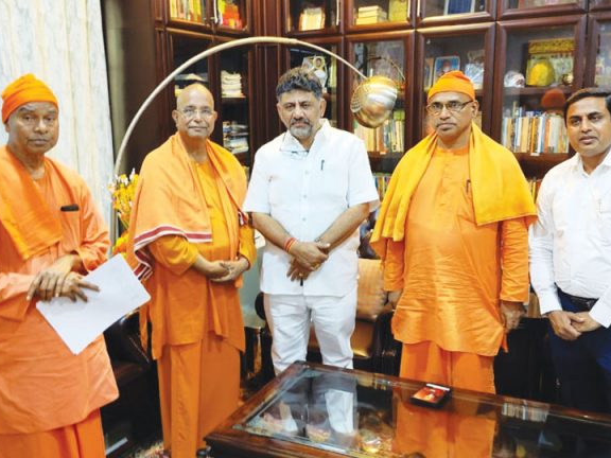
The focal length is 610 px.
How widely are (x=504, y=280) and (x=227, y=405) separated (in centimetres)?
120

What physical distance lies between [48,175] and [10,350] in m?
0.52

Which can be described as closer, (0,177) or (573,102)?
(0,177)

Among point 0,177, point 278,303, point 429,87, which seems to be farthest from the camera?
point 429,87

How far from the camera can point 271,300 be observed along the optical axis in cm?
248

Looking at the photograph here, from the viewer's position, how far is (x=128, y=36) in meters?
3.32

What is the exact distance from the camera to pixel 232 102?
153 inches

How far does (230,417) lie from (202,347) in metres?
0.59

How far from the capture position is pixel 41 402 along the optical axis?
1.75 m

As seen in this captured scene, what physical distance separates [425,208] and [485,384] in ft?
2.22

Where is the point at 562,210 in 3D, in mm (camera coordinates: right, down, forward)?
(864, -62, 2084)

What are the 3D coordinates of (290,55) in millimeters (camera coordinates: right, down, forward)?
(-100, -1118, 3954)

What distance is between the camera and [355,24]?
3.79m

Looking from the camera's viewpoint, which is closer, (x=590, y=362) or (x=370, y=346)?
(x=590, y=362)

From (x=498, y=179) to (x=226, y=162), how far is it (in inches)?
40.9

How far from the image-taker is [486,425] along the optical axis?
1.78 m

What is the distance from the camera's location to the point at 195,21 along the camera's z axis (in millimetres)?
3501

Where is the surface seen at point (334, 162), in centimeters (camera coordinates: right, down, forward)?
(11, -26, 240)

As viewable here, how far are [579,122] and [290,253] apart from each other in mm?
1111

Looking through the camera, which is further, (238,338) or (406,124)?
(406,124)

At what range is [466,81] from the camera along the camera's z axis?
7.14ft

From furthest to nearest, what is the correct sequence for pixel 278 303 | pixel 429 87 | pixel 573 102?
pixel 429 87 → pixel 278 303 → pixel 573 102

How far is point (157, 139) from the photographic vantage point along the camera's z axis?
11.0 feet
